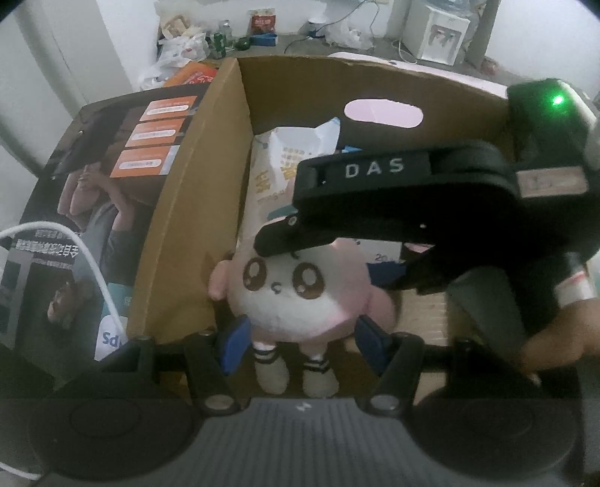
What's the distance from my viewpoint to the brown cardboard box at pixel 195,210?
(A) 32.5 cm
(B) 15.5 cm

(B) 15.5 cm

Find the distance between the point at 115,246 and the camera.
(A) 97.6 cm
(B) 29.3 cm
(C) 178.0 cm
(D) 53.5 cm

(B) 29.3 cm

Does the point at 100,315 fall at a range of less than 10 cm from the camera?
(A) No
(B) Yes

(A) No

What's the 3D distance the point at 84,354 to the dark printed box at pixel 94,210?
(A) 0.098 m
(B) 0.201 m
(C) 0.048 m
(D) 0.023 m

(B) 0.201 m

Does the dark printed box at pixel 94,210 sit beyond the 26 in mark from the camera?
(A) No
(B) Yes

(A) No

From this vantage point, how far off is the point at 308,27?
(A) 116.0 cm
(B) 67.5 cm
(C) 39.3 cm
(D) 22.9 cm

(A) 116.0 cm

